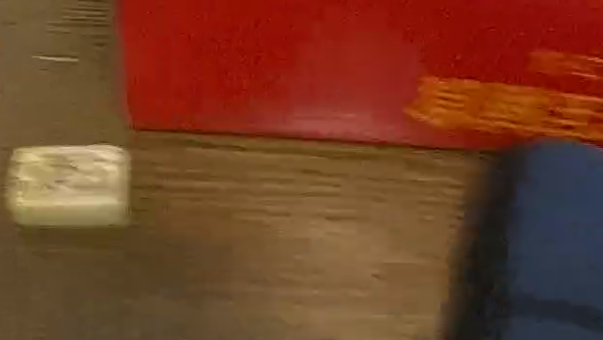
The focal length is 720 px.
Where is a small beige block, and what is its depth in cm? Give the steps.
Location: (67, 184)
Opposite edges: (66, 146), (69, 228)
Span in pixels = sqrt((69 - 66)^2 + (228 - 146)^2) = 82 px
Actual span ≈ 2.3 cm
Distance = focal length * actual span / span in pixels = 720 * 2.3 / 82 = 20.2 cm
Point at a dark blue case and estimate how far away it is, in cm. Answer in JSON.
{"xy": [588, 276], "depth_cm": 17.7}
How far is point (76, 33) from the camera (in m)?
0.25
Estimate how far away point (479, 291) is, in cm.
18.4
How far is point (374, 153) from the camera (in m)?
0.23
